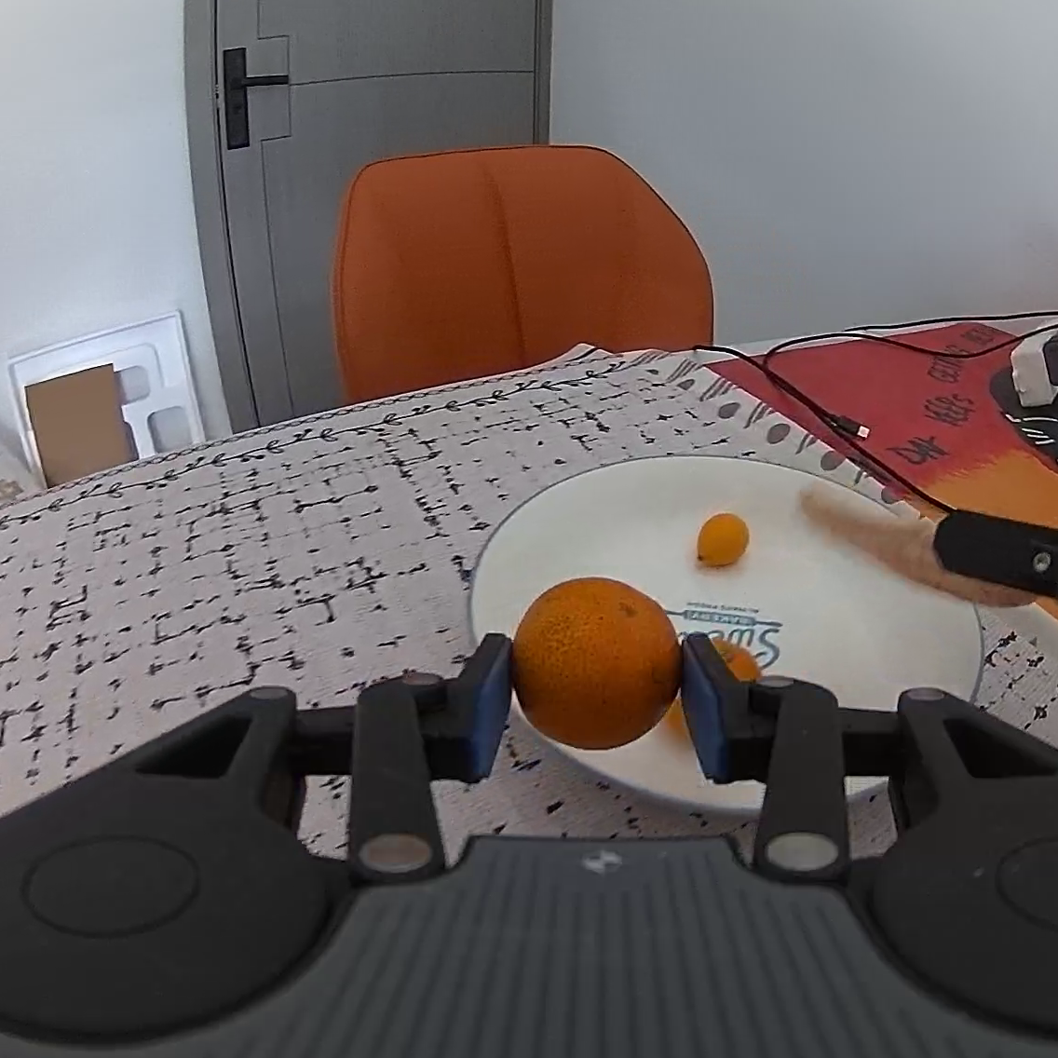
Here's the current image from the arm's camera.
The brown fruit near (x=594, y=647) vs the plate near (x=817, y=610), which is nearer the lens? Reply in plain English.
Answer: For the brown fruit near (x=594, y=647) versus the plate near (x=817, y=610), closer to the camera is the brown fruit.
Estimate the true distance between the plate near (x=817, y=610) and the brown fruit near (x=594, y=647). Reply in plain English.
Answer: Measured in 3D, the distance from the plate near (x=817, y=610) to the brown fruit near (x=594, y=647) is 199mm.
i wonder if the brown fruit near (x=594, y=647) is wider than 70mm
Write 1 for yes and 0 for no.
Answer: 0
